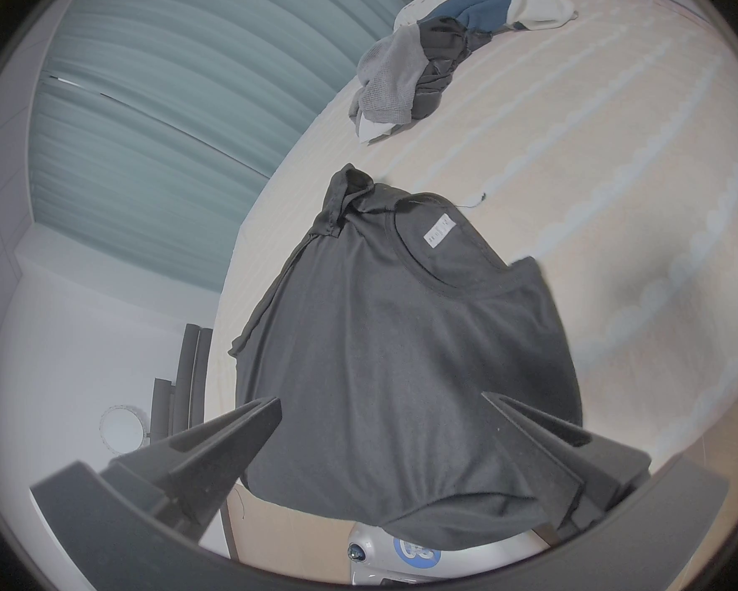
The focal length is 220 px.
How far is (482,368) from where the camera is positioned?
13.4 centimetres

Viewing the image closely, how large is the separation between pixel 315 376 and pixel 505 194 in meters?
0.279

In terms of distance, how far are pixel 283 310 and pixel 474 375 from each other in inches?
13.09

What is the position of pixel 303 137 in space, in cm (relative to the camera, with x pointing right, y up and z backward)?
(-36.7, 86.9, -100.6)

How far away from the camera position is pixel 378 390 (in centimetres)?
18.8

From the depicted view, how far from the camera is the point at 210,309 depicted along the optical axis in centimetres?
220.3

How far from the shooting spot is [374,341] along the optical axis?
20.8cm

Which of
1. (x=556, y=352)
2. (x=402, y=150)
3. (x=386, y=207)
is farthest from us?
(x=402, y=150)

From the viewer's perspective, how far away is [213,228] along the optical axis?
66.36 inches

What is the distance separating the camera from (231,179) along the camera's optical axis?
137.7 centimetres

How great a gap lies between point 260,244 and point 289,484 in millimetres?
699

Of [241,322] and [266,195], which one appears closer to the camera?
[241,322]

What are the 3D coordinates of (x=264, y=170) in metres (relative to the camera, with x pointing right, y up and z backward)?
(-0.781, 0.923, -1.388)

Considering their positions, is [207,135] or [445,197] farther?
[207,135]

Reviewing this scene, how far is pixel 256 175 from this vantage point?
1402 millimetres

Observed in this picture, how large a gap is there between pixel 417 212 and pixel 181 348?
8.307ft

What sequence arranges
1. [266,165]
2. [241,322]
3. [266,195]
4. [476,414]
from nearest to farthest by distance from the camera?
[476,414] < [241,322] < [266,195] < [266,165]

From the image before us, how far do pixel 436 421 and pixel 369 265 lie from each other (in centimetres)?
16.8

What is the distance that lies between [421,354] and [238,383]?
0.512 metres

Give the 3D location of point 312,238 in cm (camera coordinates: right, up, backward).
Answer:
(-9.9, 10.0, -36.9)

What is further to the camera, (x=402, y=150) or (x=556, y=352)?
(x=402, y=150)

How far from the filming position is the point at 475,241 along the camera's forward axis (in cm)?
16.6

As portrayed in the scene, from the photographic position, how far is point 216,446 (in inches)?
1.96
